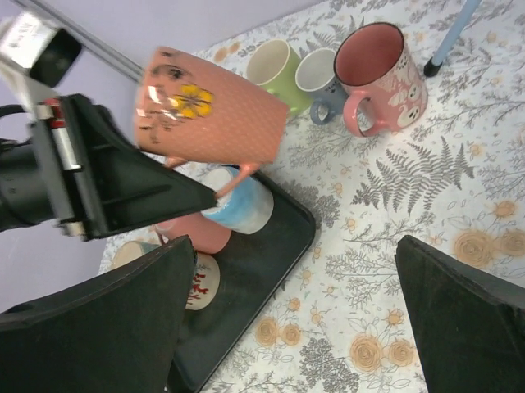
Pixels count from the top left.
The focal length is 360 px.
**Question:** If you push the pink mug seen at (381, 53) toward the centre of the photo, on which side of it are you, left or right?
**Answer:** right

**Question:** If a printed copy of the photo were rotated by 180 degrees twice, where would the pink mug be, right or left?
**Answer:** right

